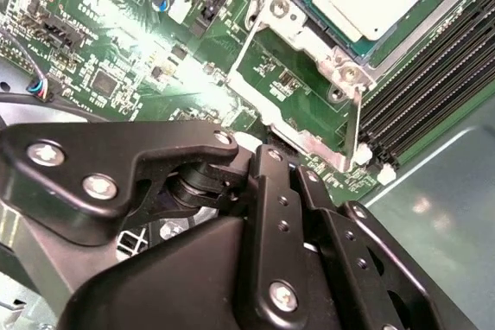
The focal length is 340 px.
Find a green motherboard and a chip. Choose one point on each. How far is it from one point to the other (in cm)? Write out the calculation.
Green motherboard: at (142, 66), depth ≈ 17.6 cm
Chip: at (104, 85), depth ≈ 18.3 cm
Difference in the image plane ≈ 2.4 cm
Depth difference = 18.3 − 17.6 = 0.7 cm
Straight-line distance = √(difference in the image plane² + depth difference²) = √(2.4² + 0.7²) = 2.5 cm
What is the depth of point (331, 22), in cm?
15.4
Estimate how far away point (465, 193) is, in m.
0.16
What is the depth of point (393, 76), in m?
0.17
